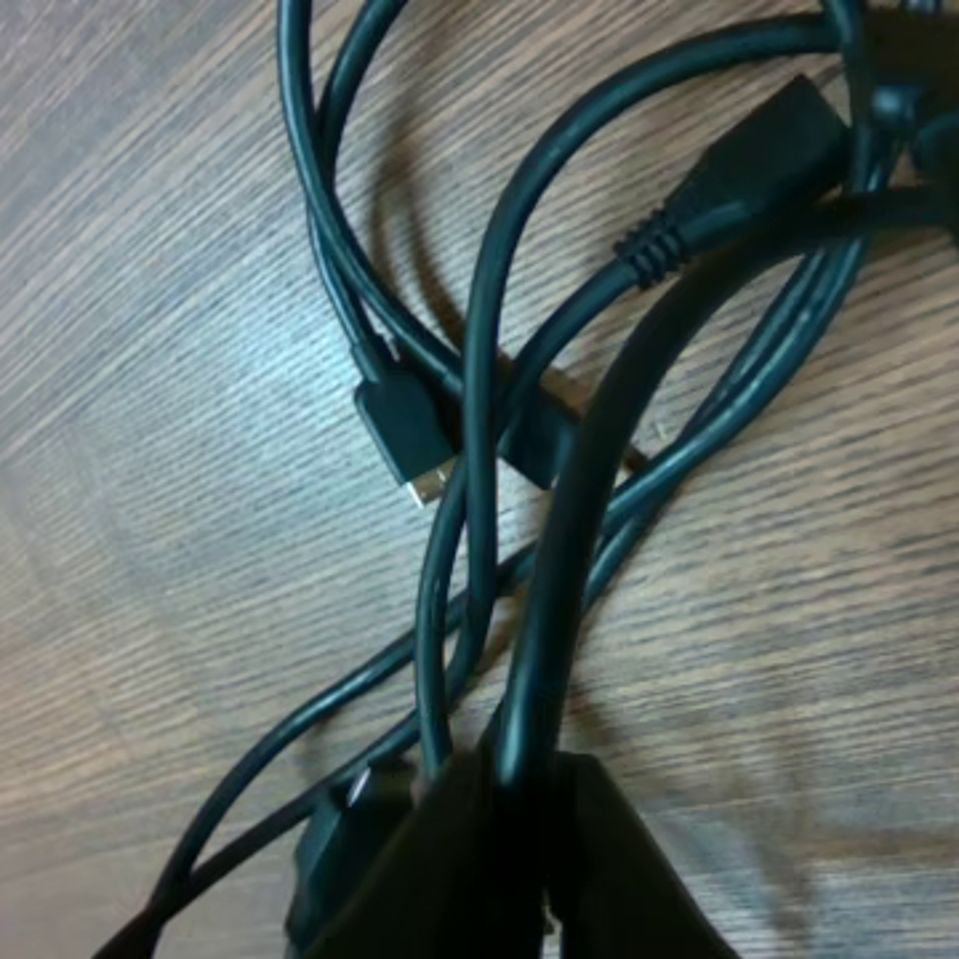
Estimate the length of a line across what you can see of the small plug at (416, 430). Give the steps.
Actual span ≈ 1.3 cm
Edges: (379, 451), (438, 419)
Span in pixels = sqrt((438 - 379)^2 + (451 - 419)^2) = 67 px
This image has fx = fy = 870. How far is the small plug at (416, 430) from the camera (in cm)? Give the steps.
Depth = focal length * actual span / span in pixels = 870 * 1.3 / 67 = 16.9 cm
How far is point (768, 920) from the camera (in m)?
0.169
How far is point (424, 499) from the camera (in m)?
0.174
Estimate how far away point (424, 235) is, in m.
0.168
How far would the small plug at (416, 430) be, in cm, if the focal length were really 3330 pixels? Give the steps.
Depth = focal length * actual span / span in pixels = 3330 * 1.3 / 67 = 64.6 cm
